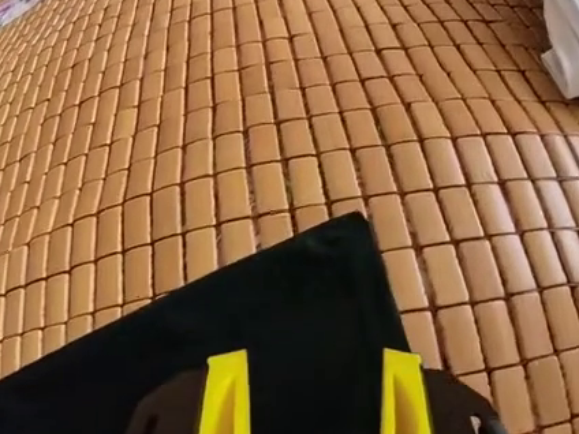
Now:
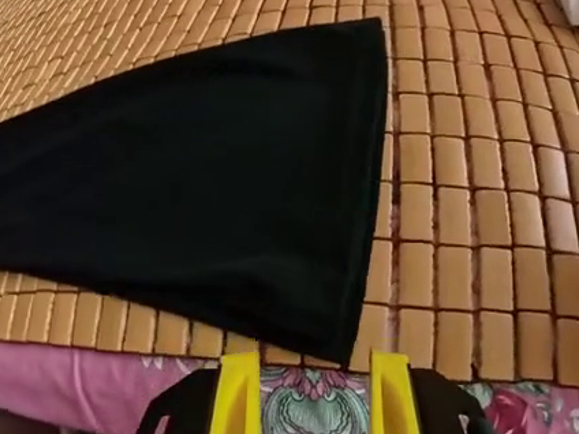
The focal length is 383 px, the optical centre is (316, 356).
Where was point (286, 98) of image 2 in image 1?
[292, 279]
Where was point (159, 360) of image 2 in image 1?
out of view
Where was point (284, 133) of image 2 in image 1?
[305, 332]
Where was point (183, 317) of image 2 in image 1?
out of view
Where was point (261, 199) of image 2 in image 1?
[304, 432]
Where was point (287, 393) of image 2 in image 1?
out of view
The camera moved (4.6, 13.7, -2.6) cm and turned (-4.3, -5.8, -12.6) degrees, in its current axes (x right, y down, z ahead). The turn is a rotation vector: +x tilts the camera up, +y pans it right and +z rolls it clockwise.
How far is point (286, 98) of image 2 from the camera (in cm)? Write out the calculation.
Match in image 1: (292, 279)
Lens distortion: too large to triangulate
Estimated depth ≈ 26.5 cm
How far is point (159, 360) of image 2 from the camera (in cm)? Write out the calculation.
Match in image 1: out of view, so can't triangulate
Estimated depth ≈ 25.6 cm
